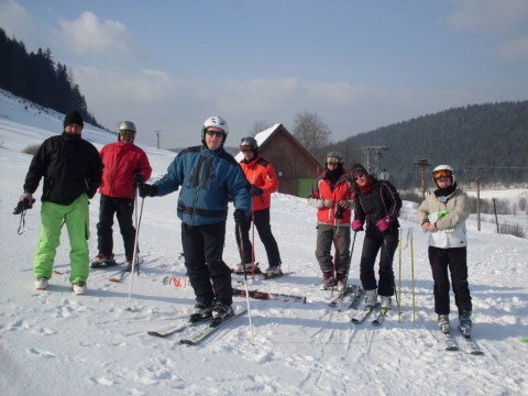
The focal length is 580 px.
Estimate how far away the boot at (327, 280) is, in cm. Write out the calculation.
Endpoints: (327, 271), (327, 290)
Physical size ≈ 23.3 cm
Size in the image = 290 - 271 = 19 px
Distance = focal length * physical size / size in the image = 580 * 23.3 / 19 = 711.3 cm
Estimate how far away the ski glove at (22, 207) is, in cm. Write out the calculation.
Endpoints: (13, 211), (35, 200)
Physical size ≈ 24.9 cm
Size in the image = sqrt((35 - 13)^2 + (211 - 200)^2) = 25 px
Distance = focal length * physical size / size in the image = 580 * 24.9 / 25 = 577.7 cm
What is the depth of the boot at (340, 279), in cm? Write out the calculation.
Endpoints: (341, 271), (340, 291)
Physical size ≈ 25.4 cm
Size in the image = sqrt((341 - 340)^2 + (291 - 271)^2) = 20 px
Distance = focal length * physical size / size in the image = 580 * 25.4 / 20 = 736.6 cm
